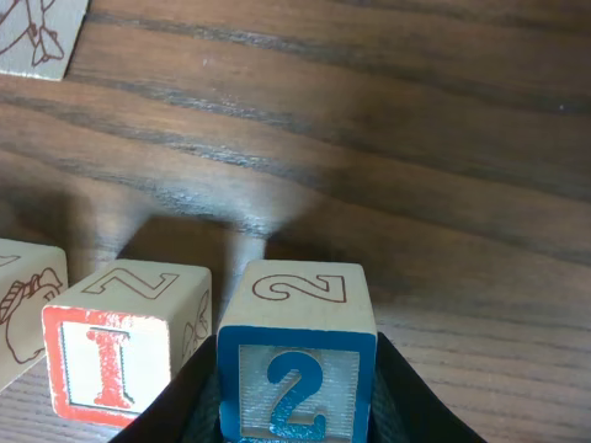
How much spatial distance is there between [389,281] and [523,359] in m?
0.042

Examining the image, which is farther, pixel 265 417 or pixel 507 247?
pixel 507 247

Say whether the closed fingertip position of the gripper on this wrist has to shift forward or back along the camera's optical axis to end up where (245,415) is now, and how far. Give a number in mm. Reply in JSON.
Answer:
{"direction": "back", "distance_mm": 17}

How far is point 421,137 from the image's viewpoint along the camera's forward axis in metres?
0.097

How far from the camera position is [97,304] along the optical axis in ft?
0.284

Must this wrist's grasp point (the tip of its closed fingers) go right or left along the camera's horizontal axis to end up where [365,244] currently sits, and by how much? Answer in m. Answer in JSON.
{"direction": "right", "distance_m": 0.020}

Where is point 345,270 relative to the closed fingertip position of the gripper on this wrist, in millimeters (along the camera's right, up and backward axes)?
(14, 23, -2)

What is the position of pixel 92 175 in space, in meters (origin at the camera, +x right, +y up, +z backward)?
(-0.056, 0.013, -0.109)

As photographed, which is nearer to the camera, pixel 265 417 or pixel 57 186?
pixel 265 417

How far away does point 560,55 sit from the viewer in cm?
9.0

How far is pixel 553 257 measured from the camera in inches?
3.97

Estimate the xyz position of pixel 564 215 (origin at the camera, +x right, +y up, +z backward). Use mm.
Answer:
(66, 1, -98)

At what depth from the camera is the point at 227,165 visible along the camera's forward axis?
104mm

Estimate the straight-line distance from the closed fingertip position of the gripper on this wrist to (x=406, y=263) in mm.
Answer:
40

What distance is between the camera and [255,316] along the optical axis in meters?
0.077

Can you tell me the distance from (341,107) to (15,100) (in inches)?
3.46

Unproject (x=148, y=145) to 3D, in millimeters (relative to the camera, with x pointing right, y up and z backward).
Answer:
(-39, 20, -105)

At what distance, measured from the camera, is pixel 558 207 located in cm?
9.8

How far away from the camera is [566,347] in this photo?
0.106 m

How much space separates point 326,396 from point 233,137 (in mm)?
65

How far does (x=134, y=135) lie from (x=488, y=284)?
3.96 inches

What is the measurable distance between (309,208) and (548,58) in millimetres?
65

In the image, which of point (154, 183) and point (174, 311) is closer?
point (174, 311)

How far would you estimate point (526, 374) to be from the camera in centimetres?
10.9

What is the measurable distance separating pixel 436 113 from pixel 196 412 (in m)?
0.082
